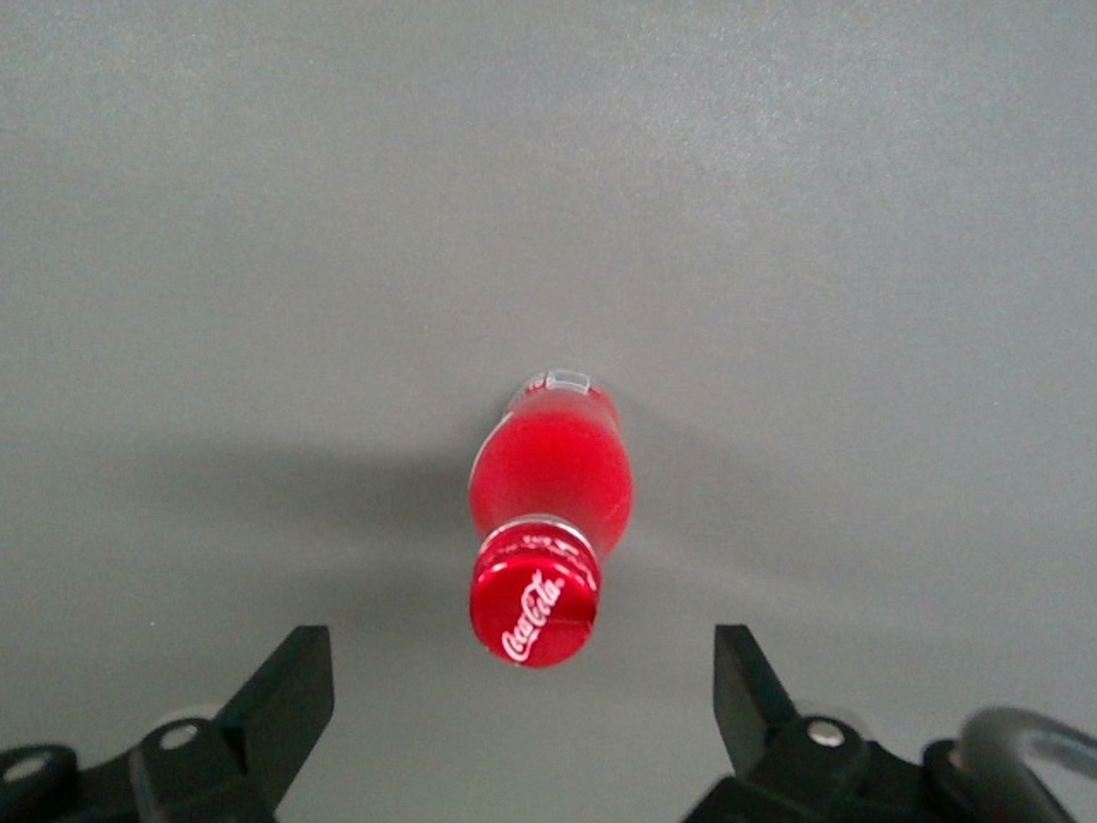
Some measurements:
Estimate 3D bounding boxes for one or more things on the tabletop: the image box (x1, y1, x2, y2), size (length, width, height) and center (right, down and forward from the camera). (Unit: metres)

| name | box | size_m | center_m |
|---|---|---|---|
| red Coca-Cola bottle | [470, 370, 632, 667] | [0.042, 0.034, 0.188] | [0.002, 0.013, 0.214] |

